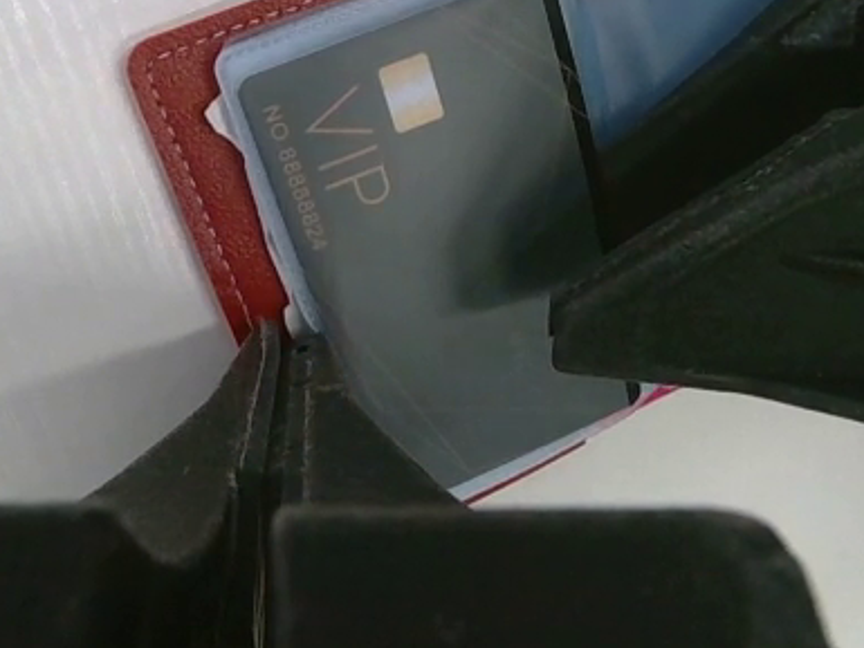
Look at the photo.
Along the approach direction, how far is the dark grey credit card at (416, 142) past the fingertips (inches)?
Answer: 0.9 inches
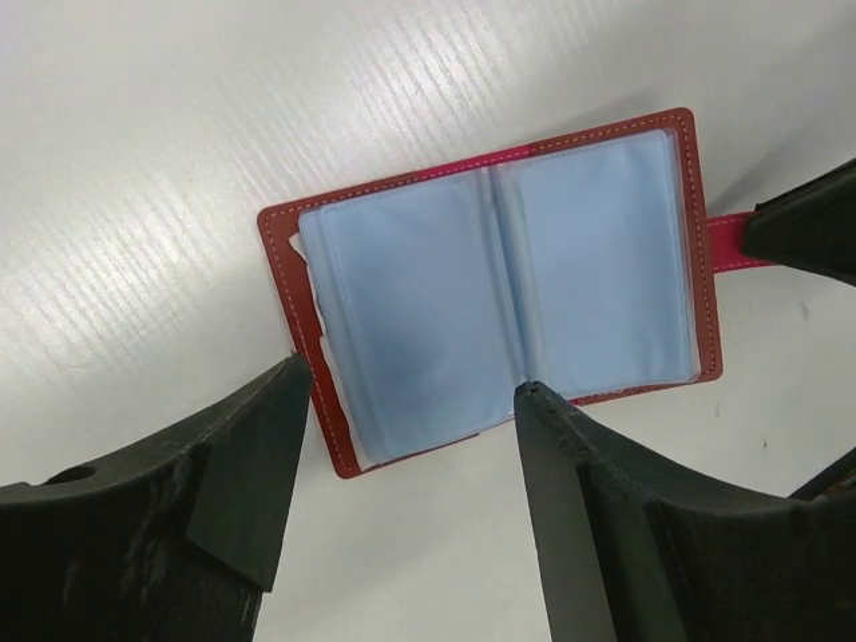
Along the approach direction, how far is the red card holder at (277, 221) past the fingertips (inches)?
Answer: 2.4 inches
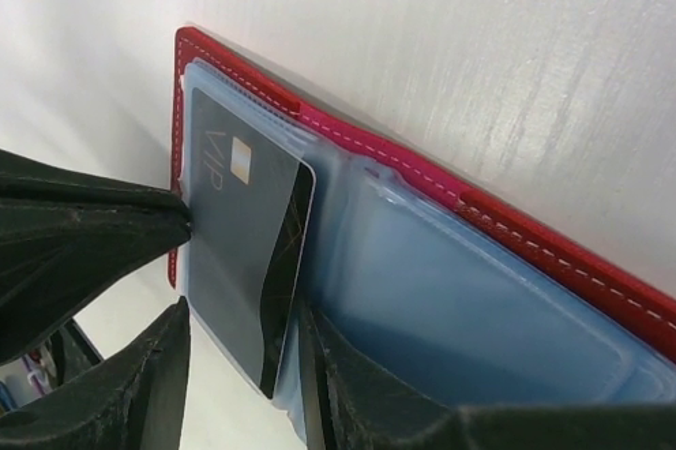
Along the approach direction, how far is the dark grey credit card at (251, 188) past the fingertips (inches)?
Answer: 1.0 inches
